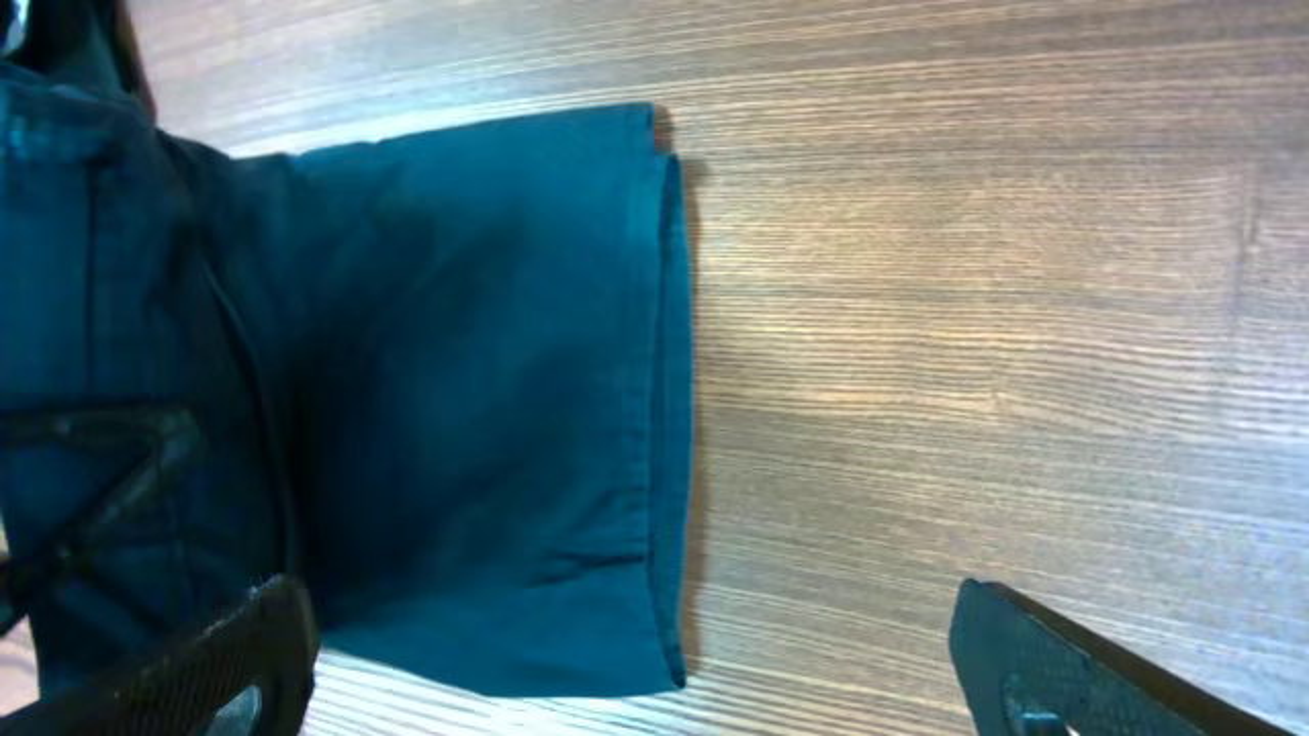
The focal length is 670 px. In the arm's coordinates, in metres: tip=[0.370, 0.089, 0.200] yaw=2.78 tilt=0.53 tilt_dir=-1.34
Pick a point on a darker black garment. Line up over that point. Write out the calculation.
Darker black garment: pixel (401, 299)
Where the gripper would land: (797, 447)
Gap right in the picture ≈ -0.200 m
Gap up in the picture ≈ 0.070 m
Picture right, in the arm's axes = (cos(yaw), sin(yaw)) = (cos(2.78), sin(2.78)) = (-0.935, 0.354)
Picture up, in the arm's axes = (-sin(yaw), cos(yaw)) = (-0.354, -0.935)
Move = gap right × picture right + gap up × picture up = -0.200 × (-0.935, 0.354) + 0.070 × (-0.354, -0.935) = (0.162, -0.136) m
New position = tip + move = (0.370, 0.089) + (0.162, -0.136) = (0.532, -0.047) m
Length of the move = √(0.162² + (-0.136)²) = 0.212 m
Lined up before the move (within 0.02 m)? 0.212 ≥ 0.02, so no
